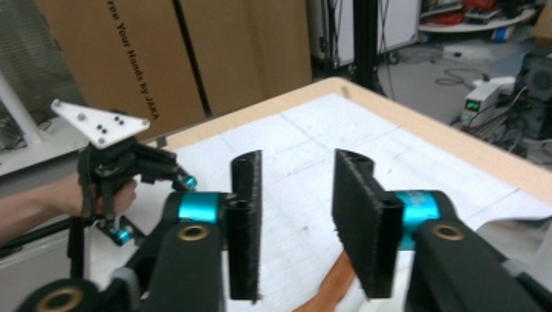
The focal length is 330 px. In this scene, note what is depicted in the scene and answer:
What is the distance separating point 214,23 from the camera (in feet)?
6.330

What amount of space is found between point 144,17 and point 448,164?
179.9 cm

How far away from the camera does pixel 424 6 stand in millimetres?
2749

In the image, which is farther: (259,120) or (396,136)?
(259,120)

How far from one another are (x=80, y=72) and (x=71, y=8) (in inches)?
12.60

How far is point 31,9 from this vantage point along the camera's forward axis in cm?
220.9

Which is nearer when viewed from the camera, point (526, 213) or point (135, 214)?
point (526, 213)

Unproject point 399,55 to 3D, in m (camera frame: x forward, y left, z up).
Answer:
(2.638, -0.961, 0.780)

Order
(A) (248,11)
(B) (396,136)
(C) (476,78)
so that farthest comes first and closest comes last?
(C) (476,78) → (A) (248,11) → (B) (396,136)

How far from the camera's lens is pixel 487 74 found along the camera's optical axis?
2.163 m

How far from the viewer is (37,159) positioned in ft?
6.456

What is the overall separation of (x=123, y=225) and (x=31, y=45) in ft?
8.698

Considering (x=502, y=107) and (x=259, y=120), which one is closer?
(x=259, y=120)

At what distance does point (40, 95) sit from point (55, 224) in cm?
147.0

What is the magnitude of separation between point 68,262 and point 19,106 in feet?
3.943

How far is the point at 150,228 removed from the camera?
45.0 centimetres

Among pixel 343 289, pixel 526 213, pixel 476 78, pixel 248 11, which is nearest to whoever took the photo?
pixel 343 289

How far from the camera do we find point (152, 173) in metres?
0.403

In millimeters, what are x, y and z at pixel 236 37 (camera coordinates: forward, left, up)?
(2013, 242, 713)

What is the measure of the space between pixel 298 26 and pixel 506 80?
4.143 feet

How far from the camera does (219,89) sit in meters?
2.122

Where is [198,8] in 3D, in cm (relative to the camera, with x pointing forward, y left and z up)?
(186.2, 43.8, 82.5)

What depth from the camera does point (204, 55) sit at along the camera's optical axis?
6.534ft
